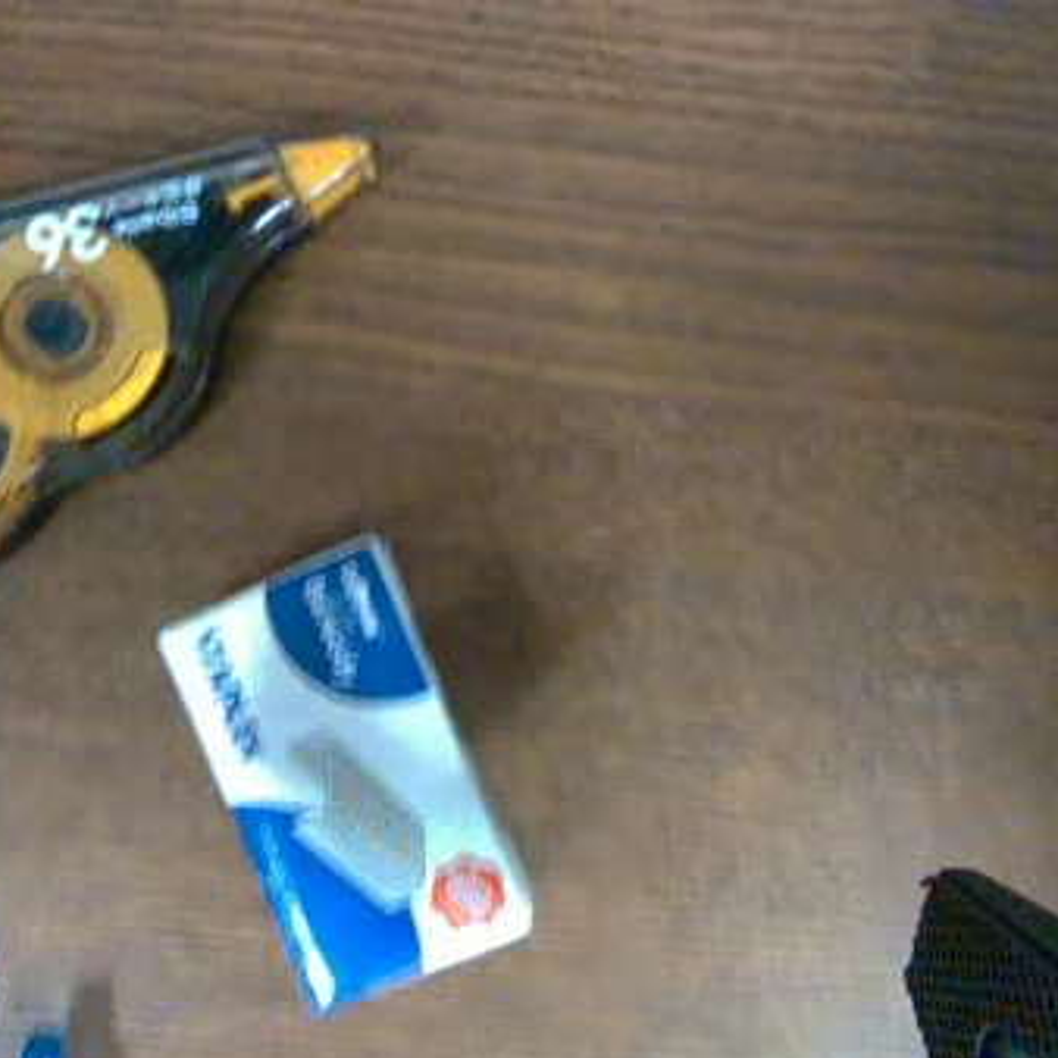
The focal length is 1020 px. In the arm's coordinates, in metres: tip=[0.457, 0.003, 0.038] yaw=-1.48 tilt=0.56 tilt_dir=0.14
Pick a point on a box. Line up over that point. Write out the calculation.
Box: pixel (386, 865)
Going straight down, the gripper lands at: (461, 868)
Offset right in the image ~ -0.009 m
Offset up in the image ~ 0.000 m
Image right, in the arm's axes = (cos(yaw), sin(yaw)) = (cos(-1.48), sin(-1.48)) = (0.091, -0.996)
Image up, in the arm's axes = (-sin(yaw), cos(yaw)) = (0.996, 0.091)
Move = offset right * image right + offset up * image up = -0.009 * (0.091, -0.996) + 0.000 * (0.996, 0.091) = (-0.001, 0.009) m
New position = tip + move = (0.457, 0.003) + (-0.001, 0.009) = (0.456, 0.012) m
Distance to move = sqrt((-0.001)**2 + 0.009**2) = 0.009 m
Lined up before moving (within 0.02 m)? 0.009 < 0.02, so yes
